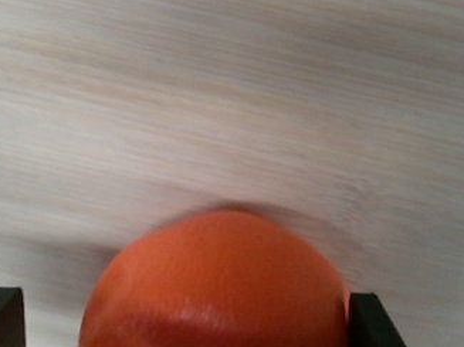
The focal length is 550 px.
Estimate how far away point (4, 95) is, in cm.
16.0
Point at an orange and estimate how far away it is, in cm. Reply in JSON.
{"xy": [212, 339], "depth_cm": 12.7}
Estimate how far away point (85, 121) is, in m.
0.161
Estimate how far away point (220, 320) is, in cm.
12.9
